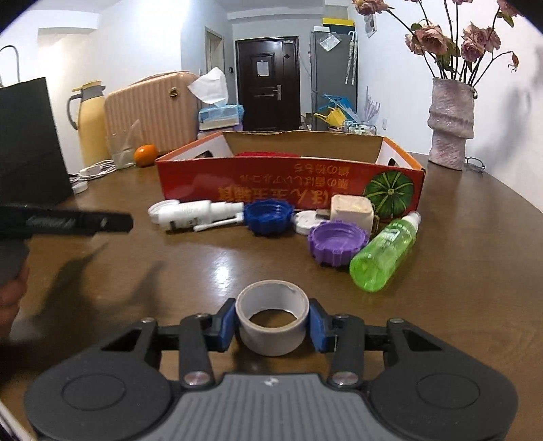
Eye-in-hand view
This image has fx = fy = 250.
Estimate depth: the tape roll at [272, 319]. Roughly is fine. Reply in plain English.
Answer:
In this image, the depth of the tape roll at [272, 319] is roughly 15 cm.
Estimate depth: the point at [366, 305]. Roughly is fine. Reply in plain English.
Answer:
In this image, the depth of the point at [366, 305] is roughly 17 cm.
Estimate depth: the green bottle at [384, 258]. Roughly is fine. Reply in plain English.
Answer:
In this image, the depth of the green bottle at [384, 258] is roughly 17 cm.
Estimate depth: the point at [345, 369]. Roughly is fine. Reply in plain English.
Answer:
In this image, the depth of the point at [345, 369] is roughly 6 cm.
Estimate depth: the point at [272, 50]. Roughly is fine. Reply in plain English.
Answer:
In this image, the depth of the point at [272, 50] is roughly 363 cm.
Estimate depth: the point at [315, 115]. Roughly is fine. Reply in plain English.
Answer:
In this image, the depth of the point at [315, 115] is roughly 262 cm.
